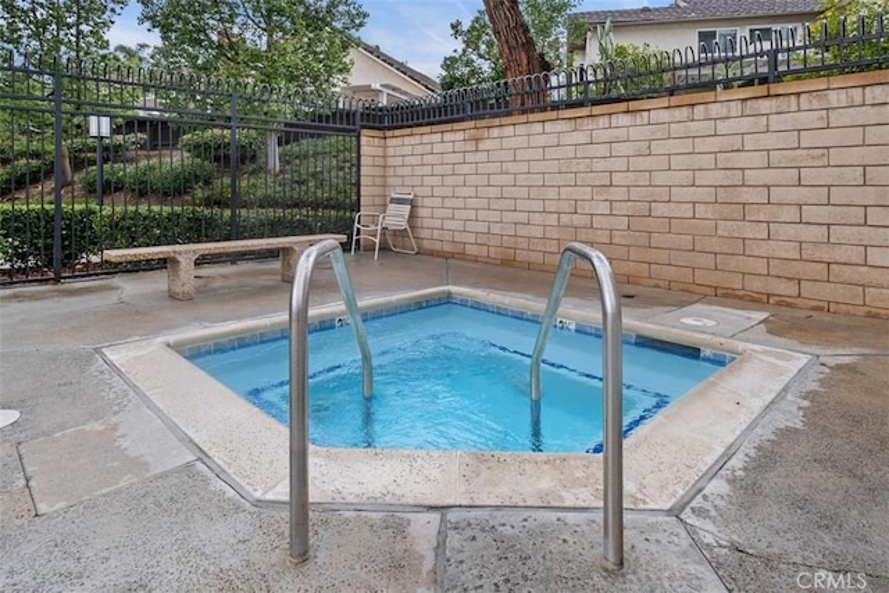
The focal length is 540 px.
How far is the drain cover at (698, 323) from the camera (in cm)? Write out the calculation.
Endpoints: (678, 319), (717, 324)
Real span ≈ 27.1 cm
Span in pixels = √((717 - 678)² + (324 - 319)²) = 39 px
Distance from the camera = focal length · real span / span in pixels = 540 · 27.1 / 39 = 375.2 cm
